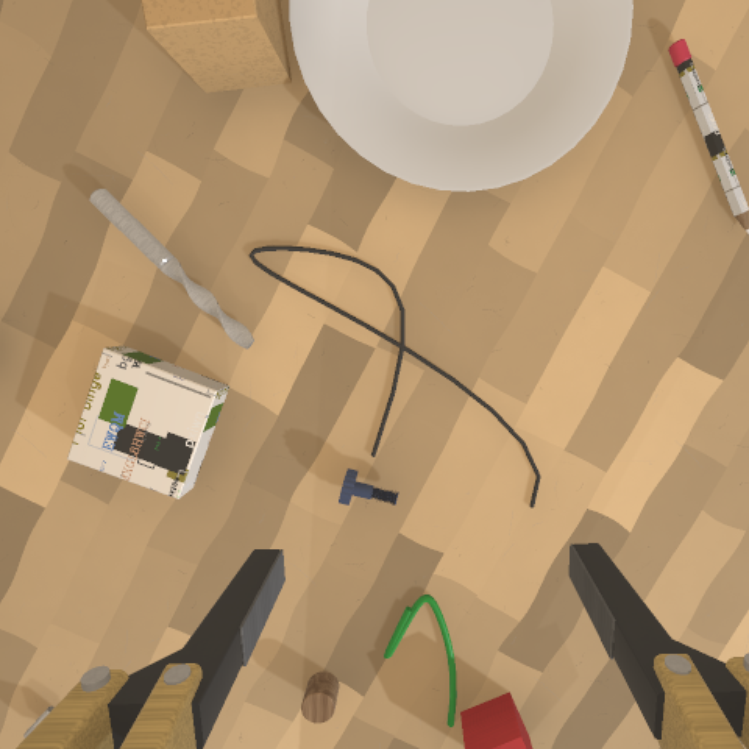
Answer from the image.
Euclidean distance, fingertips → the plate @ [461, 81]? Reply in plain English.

I estimate 30.3 centimetres.

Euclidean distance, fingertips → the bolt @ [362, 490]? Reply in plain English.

I estimate 20.6 centimetres.

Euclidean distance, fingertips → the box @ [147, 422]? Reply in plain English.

I estimate 25.7 centimetres.

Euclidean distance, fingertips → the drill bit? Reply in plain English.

I estimate 28.0 centimetres.

